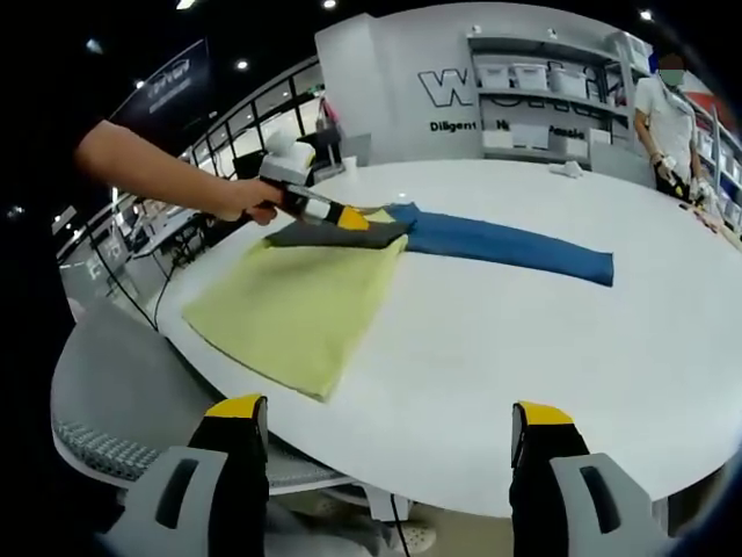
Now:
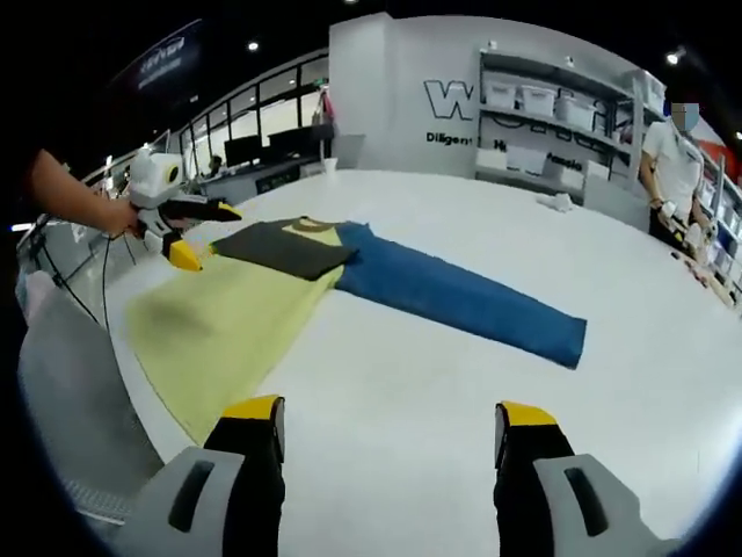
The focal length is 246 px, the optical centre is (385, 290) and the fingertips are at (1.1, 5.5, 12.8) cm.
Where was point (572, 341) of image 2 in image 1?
[605, 268]
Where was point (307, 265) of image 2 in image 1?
[373, 237]
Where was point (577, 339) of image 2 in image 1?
[609, 266]
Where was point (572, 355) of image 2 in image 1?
[607, 277]
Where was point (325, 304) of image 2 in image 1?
[402, 264]
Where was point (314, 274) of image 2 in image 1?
[383, 243]
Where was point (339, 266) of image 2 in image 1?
[402, 235]
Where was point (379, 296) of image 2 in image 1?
[447, 251]
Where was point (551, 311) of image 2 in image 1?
[583, 250]
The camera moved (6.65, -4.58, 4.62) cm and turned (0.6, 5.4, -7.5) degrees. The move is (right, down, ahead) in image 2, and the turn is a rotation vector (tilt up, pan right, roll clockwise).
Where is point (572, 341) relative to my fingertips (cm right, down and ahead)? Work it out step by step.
Same point in image 1: (605, 268)
Lens distortion: too large to triangulate
Depth ≈ 20.8 cm
Right of the camera ≈ 20.6 cm
Down from the camera ≈ 5.6 cm
From the fingertips = (right, down, depth) − fingertips = (20.6, 5.6, 20.8) − (1.1, 5.5, 12.8) = (19.5, 0.1, 8.0) cm
Between the fingers? no
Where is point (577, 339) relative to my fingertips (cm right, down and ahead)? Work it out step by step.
Same point in image 1: (609, 266)
Lens distortion: too large to triangulate
Depth ≈ 20.9 cm
Right of the camera ≈ 21.6 cm
Down from the camera ≈ 5.5 cm
From the fingertips = (right, down, depth) − fingertips = (21.6, 5.5, 20.9) − (1.1, 5.5, 12.8) = (20.5, 0.0, 8.1) cm
Between the fingers? no
